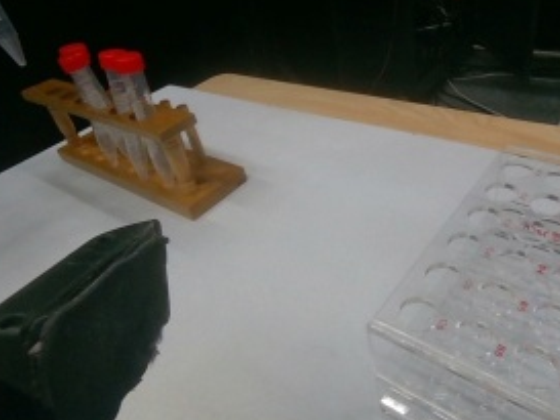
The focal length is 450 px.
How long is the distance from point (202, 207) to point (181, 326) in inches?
4.79

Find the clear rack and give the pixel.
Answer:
(507, 296)

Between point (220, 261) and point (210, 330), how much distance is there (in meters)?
0.07

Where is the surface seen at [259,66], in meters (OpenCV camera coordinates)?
(-0.071, -0.541, 1.703)

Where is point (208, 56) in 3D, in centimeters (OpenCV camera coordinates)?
(-23.7, -52.1, 155.3)

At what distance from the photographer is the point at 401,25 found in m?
1.47

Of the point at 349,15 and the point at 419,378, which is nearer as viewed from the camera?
the point at 419,378

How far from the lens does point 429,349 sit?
167mm

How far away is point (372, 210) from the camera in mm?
353

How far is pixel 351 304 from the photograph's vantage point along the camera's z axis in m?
0.28

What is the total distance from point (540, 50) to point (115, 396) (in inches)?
90.11

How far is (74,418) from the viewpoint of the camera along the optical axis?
0.07m

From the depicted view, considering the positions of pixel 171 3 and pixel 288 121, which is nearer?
pixel 288 121

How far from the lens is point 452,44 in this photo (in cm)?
181.1

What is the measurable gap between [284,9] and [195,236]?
1373 mm

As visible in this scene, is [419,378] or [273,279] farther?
[273,279]

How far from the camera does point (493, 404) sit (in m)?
0.16

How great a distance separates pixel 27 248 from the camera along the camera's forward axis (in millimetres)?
416
